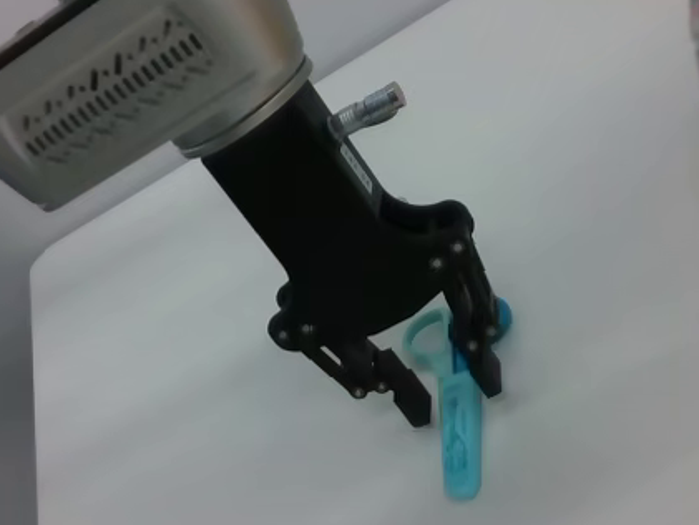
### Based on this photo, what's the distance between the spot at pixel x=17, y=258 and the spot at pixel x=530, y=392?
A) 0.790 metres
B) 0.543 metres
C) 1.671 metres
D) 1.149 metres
B)

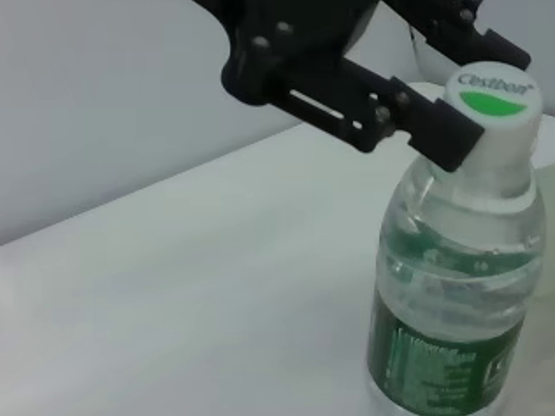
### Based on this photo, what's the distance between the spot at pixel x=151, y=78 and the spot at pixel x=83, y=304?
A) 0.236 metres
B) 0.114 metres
A)

